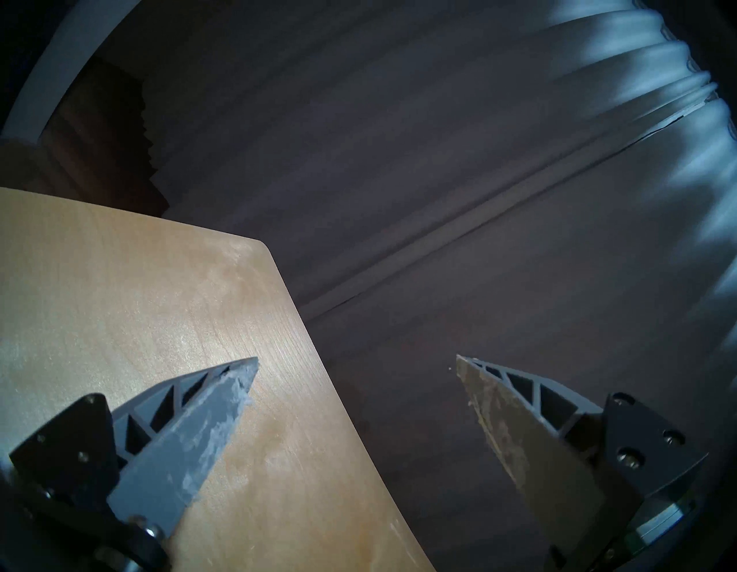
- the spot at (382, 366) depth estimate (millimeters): 965
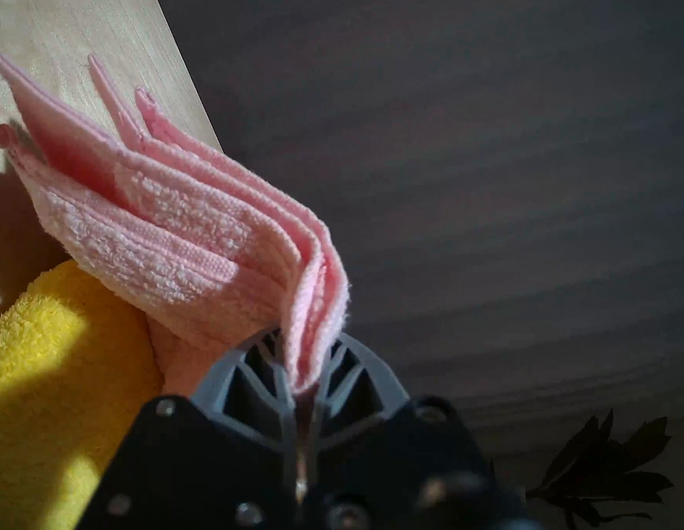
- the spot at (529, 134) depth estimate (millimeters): 832
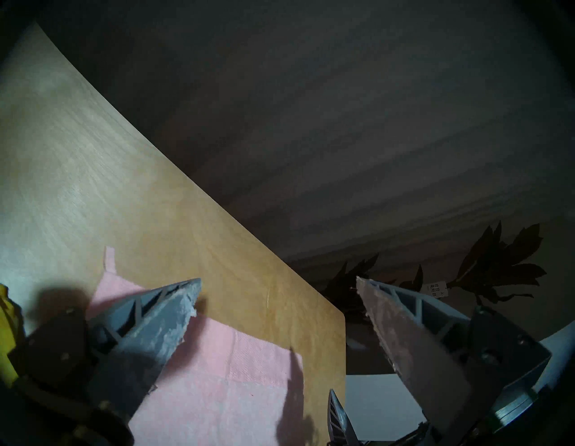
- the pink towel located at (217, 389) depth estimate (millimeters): 218
